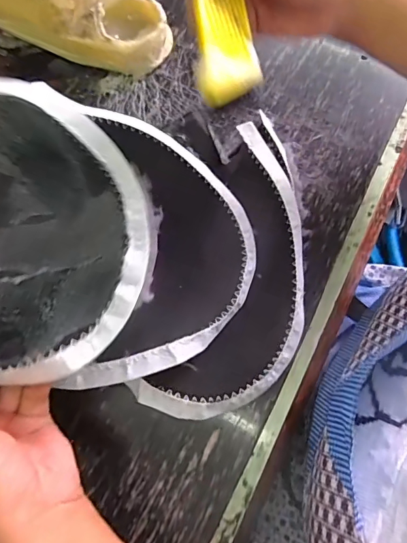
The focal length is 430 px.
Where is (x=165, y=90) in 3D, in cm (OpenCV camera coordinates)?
(-4.1, -20.6, 45.4)

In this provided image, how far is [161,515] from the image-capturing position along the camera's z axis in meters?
0.374

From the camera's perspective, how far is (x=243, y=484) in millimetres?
386

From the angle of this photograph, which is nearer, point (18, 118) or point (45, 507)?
point (45, 507)

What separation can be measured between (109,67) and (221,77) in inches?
11.20

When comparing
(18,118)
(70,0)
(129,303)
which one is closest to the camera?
(129,303)

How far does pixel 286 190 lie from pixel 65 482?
0.262 meters

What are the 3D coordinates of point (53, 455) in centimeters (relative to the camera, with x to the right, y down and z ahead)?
(-8.9, 10.7, 30.4)

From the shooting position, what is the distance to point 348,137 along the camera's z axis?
1.383ft

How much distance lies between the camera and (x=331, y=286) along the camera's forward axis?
1.353 ft

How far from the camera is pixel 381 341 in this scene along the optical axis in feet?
0.931

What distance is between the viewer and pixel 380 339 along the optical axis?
0.938 feet

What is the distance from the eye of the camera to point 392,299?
298mm

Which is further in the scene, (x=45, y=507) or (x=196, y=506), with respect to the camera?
(x=196, y=506)

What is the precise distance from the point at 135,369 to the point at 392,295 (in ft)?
0.636

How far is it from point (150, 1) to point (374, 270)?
1.360 ft

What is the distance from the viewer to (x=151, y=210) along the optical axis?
1.024ft

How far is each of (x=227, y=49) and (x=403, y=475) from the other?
0.248 meters

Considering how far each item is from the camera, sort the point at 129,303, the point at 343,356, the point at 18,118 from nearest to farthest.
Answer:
the point at 129,303 → the point at 18,118 → the point at 343,356

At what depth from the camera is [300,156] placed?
1.375 ft

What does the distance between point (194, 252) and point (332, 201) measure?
152 mm

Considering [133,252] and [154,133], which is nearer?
[133,252]

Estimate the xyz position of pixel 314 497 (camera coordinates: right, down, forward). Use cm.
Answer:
(6.7, 12.5, 27.1)
